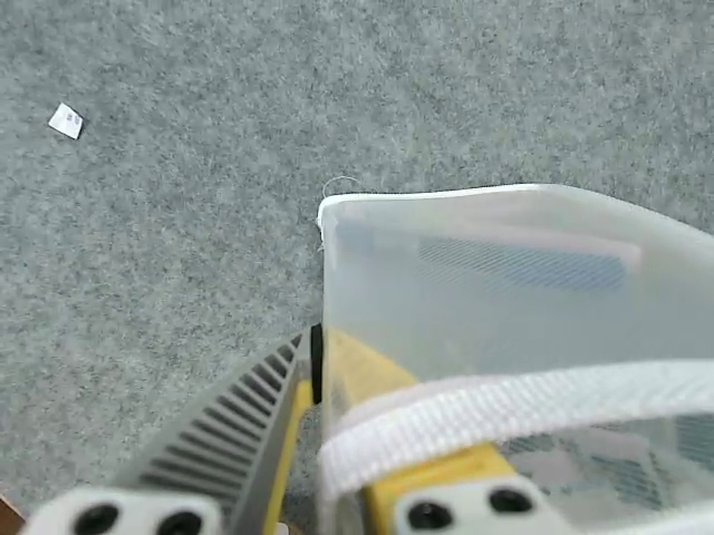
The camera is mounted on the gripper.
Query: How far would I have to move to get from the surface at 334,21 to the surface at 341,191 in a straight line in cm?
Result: 7.8
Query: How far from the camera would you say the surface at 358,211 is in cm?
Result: 22.6
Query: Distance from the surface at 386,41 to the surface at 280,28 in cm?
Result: 5.0
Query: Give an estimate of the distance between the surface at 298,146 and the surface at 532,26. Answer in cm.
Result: 12.6
